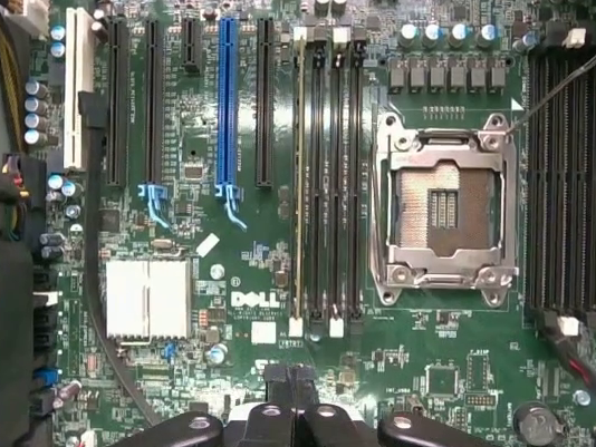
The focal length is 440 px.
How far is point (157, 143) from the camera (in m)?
0.242
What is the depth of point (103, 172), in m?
0.245
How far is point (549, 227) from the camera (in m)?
0.228
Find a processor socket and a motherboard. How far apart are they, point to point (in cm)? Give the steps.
Processor socket: at (443, 184), depth ≈ 23.2 cm
Motherboard: at (321, 204), depth ≈ 23.6 cm
Offset in the image plane ≈ 6.5 cm
Depth offset = 23.6 − 23.2 = 0.4 cm
Distance = √(offset in the image plane² + depth offset²) = √(6.5² + 0.4²) = 6.5 cm
